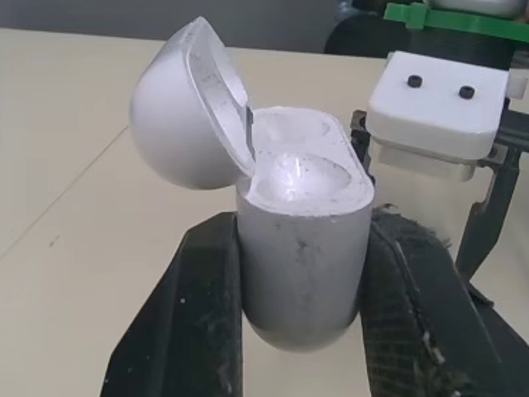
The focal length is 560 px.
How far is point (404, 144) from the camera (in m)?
0.209
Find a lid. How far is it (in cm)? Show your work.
Pixel: (191, 117)
Endpoints: (161, 50), (220, 187)
Apparent size = √((220 − 161)² + (187 − 50)²) = 149 px
Actual size ≈ 2.2 cm
Distance from the camera = focal length × actual size ÷ apparent size = 560 × 2.2 ÷ 149 = 8.3 cm
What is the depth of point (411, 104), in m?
0.210
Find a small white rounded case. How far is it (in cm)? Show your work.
Pixel: (305, 188)
Endpoints: (173, 36), (355, 313)
Apparent size = √((355 − 173)² + (313 − 36)²) = 331 px
Actual size ≈ 5.1 cm
Distance from the camera = focal length × actual size ÷ apparent size = 560 × 5.1 ÷ 331 = 8.6 cm
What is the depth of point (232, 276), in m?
0.075
